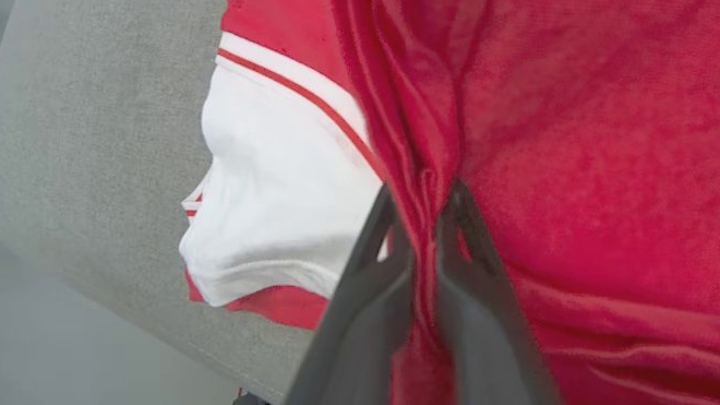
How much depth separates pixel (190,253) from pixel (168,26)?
about 0.089 m

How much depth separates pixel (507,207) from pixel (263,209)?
about 0.116 m

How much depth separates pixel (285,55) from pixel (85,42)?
about 0.187 m

